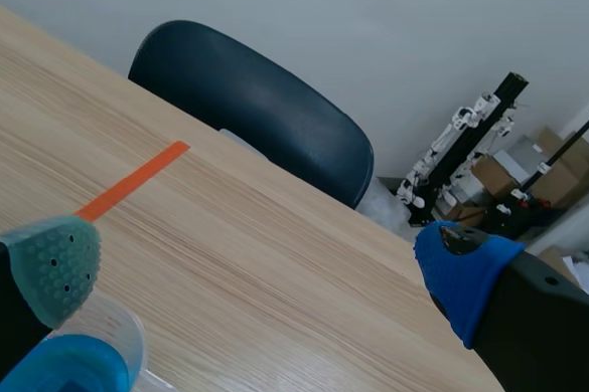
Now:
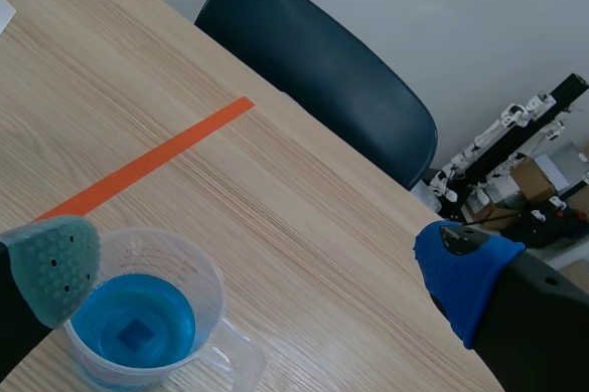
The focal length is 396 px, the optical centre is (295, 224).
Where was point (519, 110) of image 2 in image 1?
[467, 112]
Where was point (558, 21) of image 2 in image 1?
[488, 27]
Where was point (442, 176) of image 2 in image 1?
[407, 184]
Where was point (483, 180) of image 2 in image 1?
[448, 182]
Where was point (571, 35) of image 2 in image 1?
[503, 38]
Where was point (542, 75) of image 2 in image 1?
[484, 77]
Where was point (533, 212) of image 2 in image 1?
[498, 207]
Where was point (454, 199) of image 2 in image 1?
[422, 205]
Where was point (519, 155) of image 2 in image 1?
[476, 154]
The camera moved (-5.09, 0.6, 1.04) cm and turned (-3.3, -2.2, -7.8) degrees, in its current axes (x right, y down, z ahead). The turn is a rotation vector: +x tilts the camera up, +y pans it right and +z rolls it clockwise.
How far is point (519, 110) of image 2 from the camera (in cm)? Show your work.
Match in image 1: (467, 112)
Lens distortion: small
With the camera's turn undone = (467, 112) rotated by (3.3, 2.2, 7.8) degrees = (504, 111)
Shift in x = 504 - 519 = -15 px
Pixels from centre = 504 - 295 = 209 px
Depth = (focal length * move right - pixels from centre * move ahead) / shift = (396 * (-5.09) - 209 * 1.04) / (-15) = (-2015.64 - 217.36) / (-15) = -2233 / (-15) = 148.9 cm
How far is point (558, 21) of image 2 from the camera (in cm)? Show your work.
Match in image 1: (488, 27)
Lens distortion: small
With the camera's turn undone = (488, 27) rotated by (3.3, 2.2, 7.8) degrees = (541, 24)
Shift in x = 541 - 558 = -17 px
Pixels from centre = 541 - 295 = 246 px
Depth = (focal length * move right - pixels from centre * move ahead) / shift = (396 * (-5.09) - 246 * 1.04) / (-17) = (-2015.64 - 255.84) / (-17) = -2271.48 / (-17) = 133.6 cm
